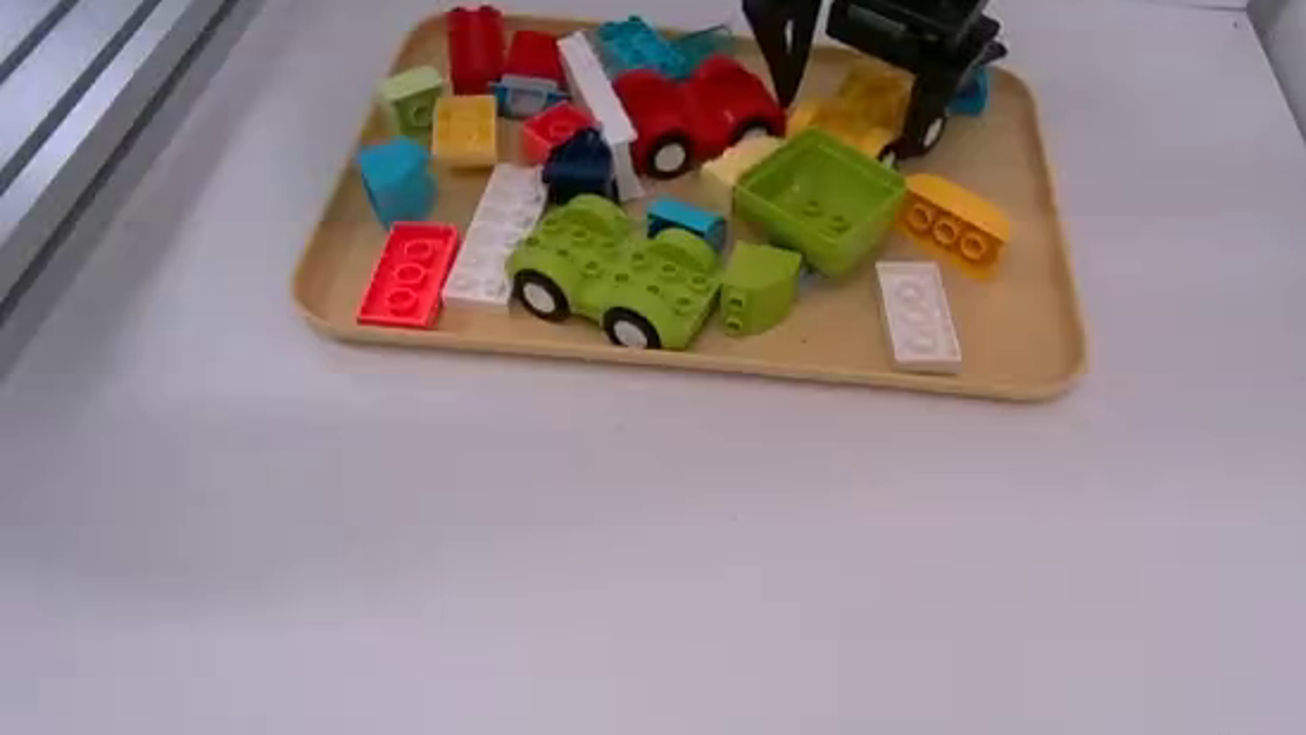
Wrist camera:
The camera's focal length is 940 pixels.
Find the depth of the tan tray at (x=1016, y=317). Give it in meters. Return JSON.
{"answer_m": 0.472}
To grasp the green box-shaped block at (x=821, y=198), what opening width is needed? Give it in meters. Return JSON.
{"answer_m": 0.072}
what depth is the red car at (x=705, y=115) at
Give it in meters. Return JSON.
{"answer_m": 0.505}
